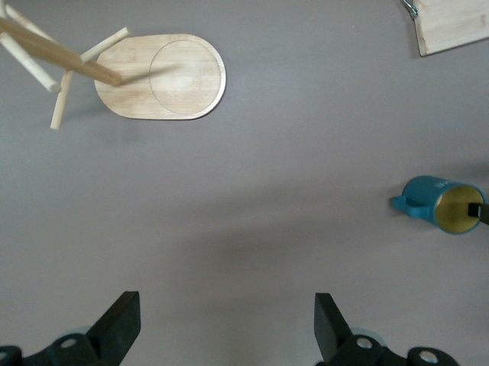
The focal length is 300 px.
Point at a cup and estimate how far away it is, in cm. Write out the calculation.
Pixel: (435, 200)
Endpoints: (431, 223), (445, 179)
Size in the image = √((445 - 431)² + (223 - 179)²) = 46 px
True size ≈ 7.4 cm
Distance = focal length · true size / size in the image = 300 · 7.4 / 46 = 48.3 cm
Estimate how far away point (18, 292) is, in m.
0.563
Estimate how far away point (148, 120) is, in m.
0.508
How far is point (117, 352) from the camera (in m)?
0.125
